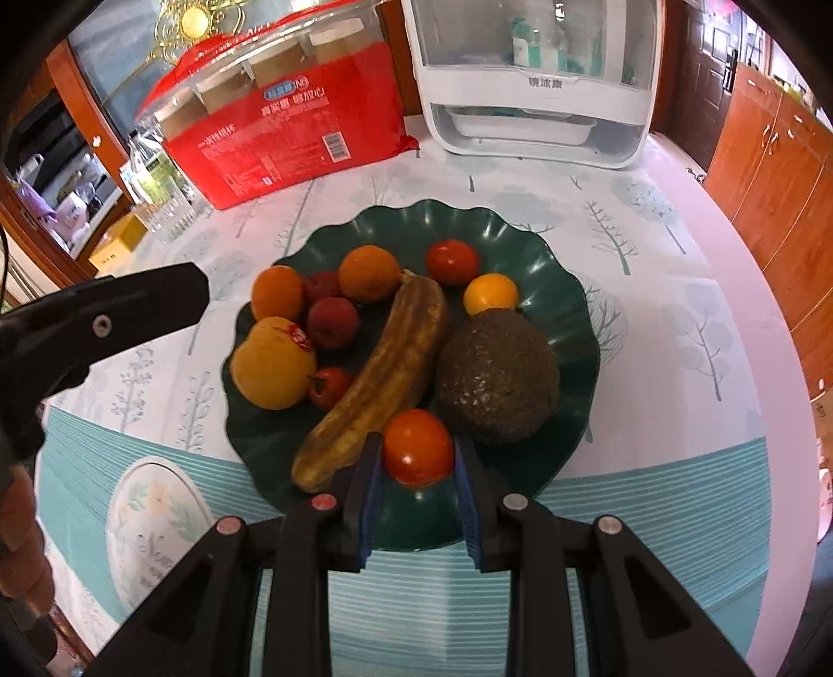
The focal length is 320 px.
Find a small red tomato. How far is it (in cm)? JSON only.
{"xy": [452, 262], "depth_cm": 19.9}
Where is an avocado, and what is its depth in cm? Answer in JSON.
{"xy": [495, 384], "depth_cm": 13.1}
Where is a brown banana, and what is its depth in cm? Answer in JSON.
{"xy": [391, 384], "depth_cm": 15.2}
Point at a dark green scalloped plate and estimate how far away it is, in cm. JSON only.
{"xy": [415, 520], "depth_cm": 14.0}
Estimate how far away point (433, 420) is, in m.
0.115
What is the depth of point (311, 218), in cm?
29.4
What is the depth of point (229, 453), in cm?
19.3
